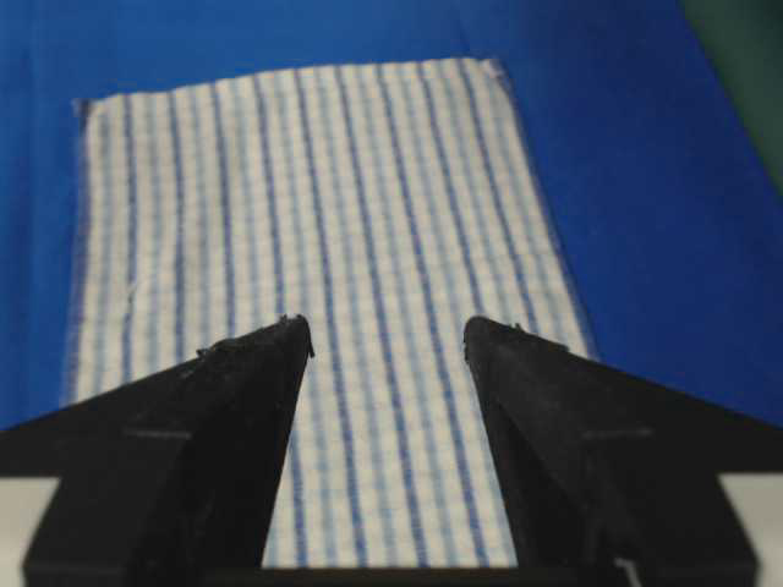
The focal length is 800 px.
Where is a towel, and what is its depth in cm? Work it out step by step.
Position in the image: (360, 198)
Opposite edges: (70, 312), (579, 312)
Apparent size = 579 - 70 = 509 px
Actual size: about 24.9 cm
Distance from the camera = focal length * actual size / apparent size = 800 * 24.9 / 509 = 39.1 cm
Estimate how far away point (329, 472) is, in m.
0.350
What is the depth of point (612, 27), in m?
0.494
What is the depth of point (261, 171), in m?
0.421
